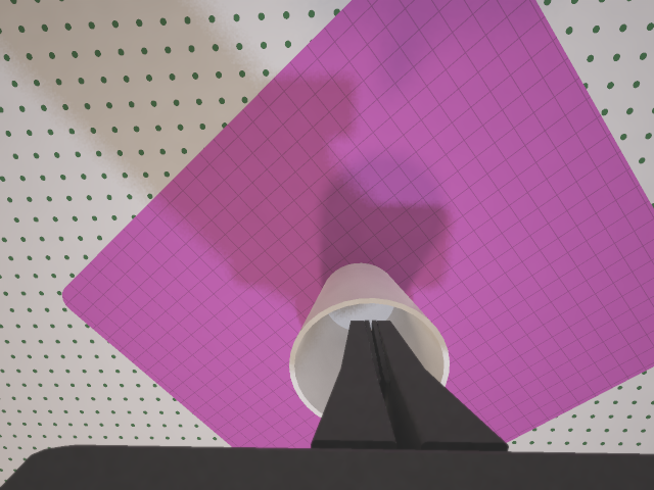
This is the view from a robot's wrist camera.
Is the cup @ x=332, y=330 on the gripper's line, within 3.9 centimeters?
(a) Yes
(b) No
b
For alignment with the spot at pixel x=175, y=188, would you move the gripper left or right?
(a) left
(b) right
a
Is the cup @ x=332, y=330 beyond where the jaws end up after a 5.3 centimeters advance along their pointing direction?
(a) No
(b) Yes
b
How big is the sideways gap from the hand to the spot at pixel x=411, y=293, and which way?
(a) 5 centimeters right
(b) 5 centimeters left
a
